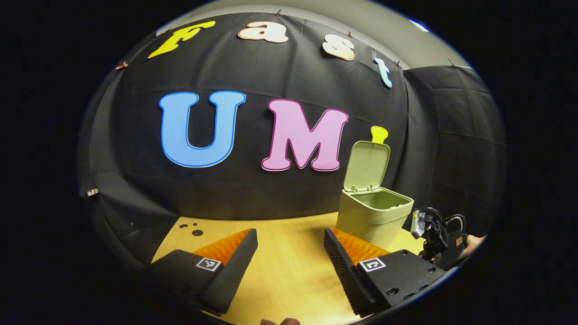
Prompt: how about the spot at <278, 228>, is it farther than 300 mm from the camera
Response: yes

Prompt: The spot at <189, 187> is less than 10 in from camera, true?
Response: no

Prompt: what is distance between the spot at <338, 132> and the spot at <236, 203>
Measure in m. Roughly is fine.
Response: 0.54 m

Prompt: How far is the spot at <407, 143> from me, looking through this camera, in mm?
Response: 767 mm

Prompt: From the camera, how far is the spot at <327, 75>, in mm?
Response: 501 mm

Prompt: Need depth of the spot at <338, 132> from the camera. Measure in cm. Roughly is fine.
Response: 58 cm

